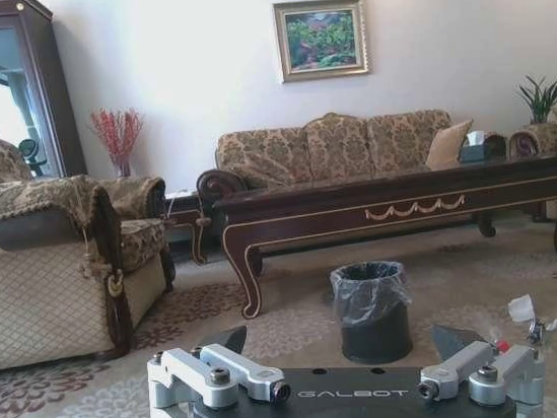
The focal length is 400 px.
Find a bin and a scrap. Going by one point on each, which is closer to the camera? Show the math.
Bin: at (373, 309), depth ~ 115.1 cm
Scrap: at (520, 308), depth ~ 135.6 cm
Compare the depths: 115.1 < 135.6
Closer: bin
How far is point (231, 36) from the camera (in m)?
3.41
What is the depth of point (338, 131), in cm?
340.4
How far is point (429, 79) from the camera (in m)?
3.72
